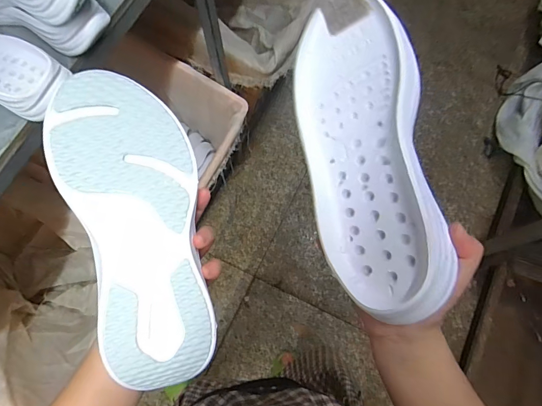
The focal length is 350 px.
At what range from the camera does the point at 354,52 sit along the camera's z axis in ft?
1.034

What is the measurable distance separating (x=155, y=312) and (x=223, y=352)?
1.077m

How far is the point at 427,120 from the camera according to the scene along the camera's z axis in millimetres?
1602

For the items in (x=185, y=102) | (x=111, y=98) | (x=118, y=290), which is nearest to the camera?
(x=118, y=290)

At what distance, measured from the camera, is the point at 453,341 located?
1288mm

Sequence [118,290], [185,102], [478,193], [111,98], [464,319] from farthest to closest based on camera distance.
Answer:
[478,193] > [464,319] > [185,102] > [111,98] > [118,290]

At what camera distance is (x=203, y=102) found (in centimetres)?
106.0

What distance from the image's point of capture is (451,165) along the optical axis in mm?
1528

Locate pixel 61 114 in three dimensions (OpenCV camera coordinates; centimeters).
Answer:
(-16.2, -6.8, 27.0)

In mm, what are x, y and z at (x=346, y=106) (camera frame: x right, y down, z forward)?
(67, -85, 317)

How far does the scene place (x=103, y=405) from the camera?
0.295m

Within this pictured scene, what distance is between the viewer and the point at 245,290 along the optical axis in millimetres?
1312

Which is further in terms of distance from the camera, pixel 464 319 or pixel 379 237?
pixel 464 319

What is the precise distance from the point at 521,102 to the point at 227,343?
60.18 inches

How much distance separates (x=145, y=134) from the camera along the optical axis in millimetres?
284

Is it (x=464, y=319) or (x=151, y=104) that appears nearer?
(x=151, y=104)

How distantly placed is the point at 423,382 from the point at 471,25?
2039 mm

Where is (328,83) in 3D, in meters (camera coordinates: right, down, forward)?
(0.052, -0.108, 0.324)

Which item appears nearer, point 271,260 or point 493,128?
point 271,260

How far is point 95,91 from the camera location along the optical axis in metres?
0.284

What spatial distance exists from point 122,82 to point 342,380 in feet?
1.698

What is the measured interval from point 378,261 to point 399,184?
0.061 m

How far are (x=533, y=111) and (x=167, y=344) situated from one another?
1675 millimetres
